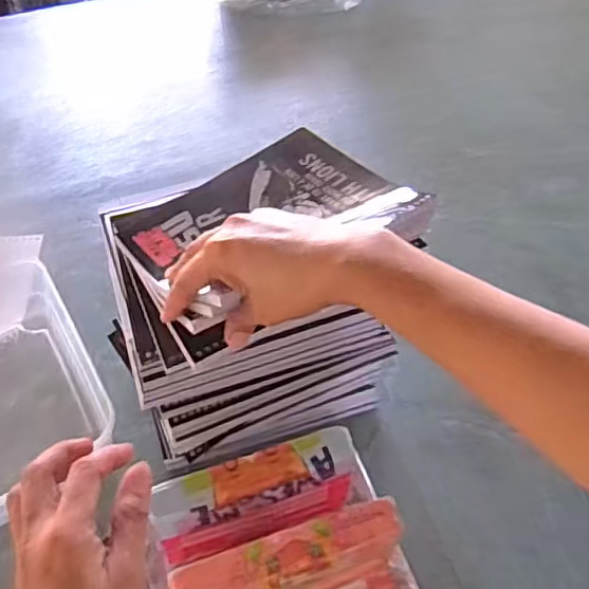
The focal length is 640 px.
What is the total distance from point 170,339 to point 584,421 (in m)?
0.25

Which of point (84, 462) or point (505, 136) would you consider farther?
point (505, 136)

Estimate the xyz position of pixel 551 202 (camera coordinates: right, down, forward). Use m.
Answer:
(0.296, -0.116, 0.796)

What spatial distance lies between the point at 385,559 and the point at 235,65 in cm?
74.5

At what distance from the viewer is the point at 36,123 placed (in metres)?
0.90

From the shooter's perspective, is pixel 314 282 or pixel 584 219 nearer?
pixel 314 282

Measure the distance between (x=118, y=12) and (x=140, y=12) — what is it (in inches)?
2.18

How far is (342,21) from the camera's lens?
1.09 meters

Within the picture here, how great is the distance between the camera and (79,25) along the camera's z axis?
115.2 cm

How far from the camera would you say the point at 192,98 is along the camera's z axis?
93.6 cm

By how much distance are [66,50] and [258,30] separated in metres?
0.37

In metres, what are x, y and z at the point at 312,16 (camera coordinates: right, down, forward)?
(0.033, -0.497, 1.085)

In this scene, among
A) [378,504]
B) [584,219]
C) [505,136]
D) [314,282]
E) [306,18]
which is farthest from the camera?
[306,18]

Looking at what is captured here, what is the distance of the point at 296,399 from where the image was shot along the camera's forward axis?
0.59m

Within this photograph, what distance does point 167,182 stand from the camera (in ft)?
2.72

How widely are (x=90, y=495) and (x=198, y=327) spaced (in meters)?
0.11

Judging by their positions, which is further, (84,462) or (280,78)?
(280,78)

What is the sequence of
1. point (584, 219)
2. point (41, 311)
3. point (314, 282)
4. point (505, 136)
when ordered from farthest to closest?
point (505, 136) > point (584, 219) > point (41, 311) > point (314, 282)

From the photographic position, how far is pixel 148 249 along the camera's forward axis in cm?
47.6

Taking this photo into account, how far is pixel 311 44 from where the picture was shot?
1.06 m

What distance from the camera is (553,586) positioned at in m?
0.57

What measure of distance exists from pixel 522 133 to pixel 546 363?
0.68 metres

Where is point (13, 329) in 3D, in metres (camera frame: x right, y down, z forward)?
(-0.302, 0.035, 0.675)
